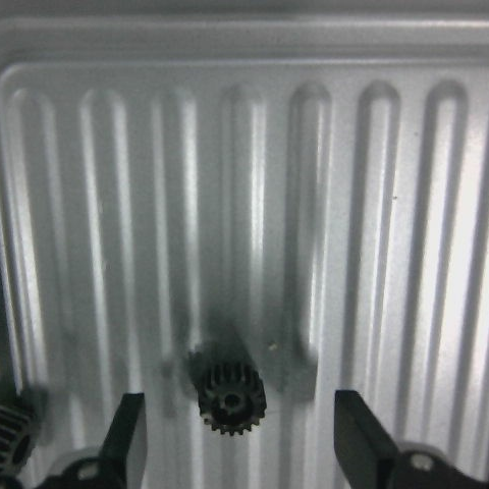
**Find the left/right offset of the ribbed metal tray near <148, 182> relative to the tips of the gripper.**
2.9 cm to the left.

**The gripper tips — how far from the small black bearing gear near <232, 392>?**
1.4 cm.

